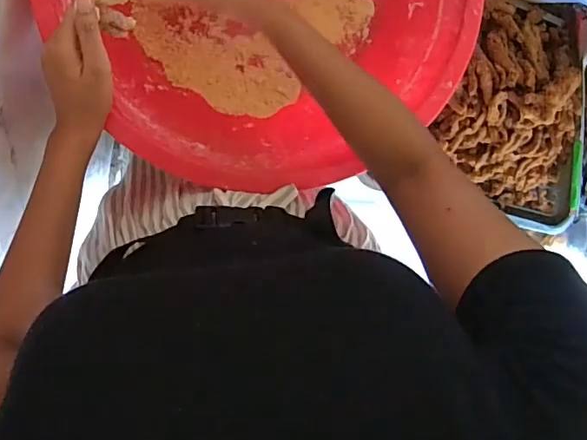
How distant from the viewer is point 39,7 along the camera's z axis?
401mm

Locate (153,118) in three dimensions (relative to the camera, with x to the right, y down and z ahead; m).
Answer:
(-0.135, -0.099, 0.500)

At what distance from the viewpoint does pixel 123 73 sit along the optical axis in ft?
1.714

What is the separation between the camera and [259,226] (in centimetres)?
42.8

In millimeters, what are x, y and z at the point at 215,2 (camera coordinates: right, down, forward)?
(-69, -204, 470)

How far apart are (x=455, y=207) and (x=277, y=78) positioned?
0.335 m

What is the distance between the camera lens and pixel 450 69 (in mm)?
502

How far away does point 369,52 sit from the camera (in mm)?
610

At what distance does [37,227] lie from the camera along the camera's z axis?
0.404 meters

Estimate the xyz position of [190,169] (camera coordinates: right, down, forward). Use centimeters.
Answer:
(-9.4, -4.6, 48.2)

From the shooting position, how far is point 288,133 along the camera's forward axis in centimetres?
57.4

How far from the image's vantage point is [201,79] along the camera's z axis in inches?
23.27

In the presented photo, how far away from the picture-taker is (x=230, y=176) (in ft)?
1.599
